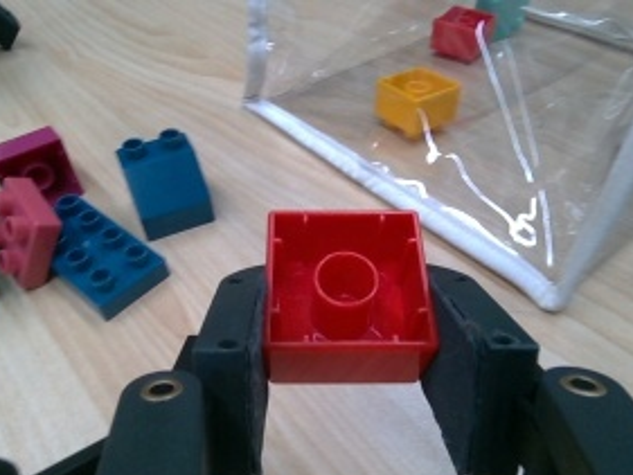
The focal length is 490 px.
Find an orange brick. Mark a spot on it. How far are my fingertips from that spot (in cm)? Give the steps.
Where the fingertips would meet: at (342, 299), depth ~ 11.2 cm
Orange brick: at (415, 97), depth ~ 24.9 cm
Ahead = object depth - fingertip depth = 24.9 - 11.2 = 13.7 cm
Right of the fingertips ~ 4.8 cm
Down from the fingertips ~ -9.5 cm
Distance = sqrt(ahead**2 + right**2 + down**2) = sqrt(13.7**2 + 4.8**2 + (-9.5)**2) = 17.3 cm
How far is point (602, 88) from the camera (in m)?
0.30
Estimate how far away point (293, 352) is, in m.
0.09
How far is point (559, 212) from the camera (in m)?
0.23
